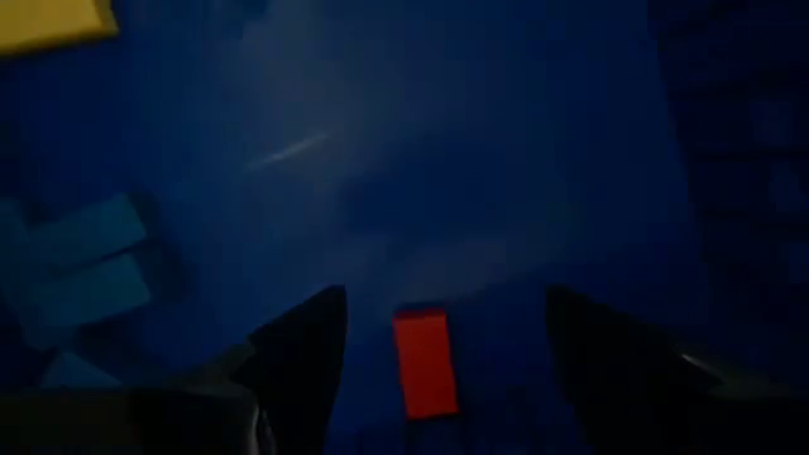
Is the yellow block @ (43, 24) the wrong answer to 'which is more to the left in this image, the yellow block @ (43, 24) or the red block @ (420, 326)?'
no
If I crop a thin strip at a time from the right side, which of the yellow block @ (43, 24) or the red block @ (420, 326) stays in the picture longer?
the yellow block
